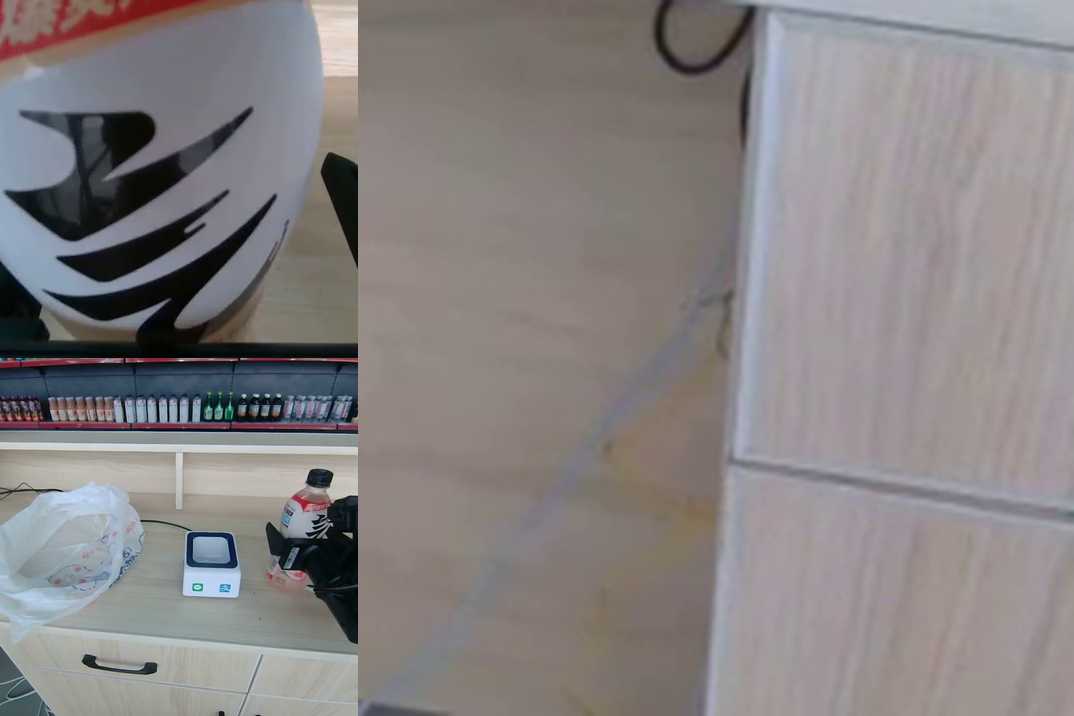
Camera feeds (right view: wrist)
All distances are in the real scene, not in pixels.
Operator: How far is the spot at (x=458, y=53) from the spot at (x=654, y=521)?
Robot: 39.0 cm
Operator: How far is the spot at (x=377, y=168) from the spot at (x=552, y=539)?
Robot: 33.6 cm
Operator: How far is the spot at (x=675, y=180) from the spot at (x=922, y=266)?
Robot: 59.7 cm
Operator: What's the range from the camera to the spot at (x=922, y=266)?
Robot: 32.5 cm
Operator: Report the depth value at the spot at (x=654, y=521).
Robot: 109.1 cm
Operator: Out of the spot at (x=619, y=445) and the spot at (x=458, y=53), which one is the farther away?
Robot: The spot at (x=619, y=445)
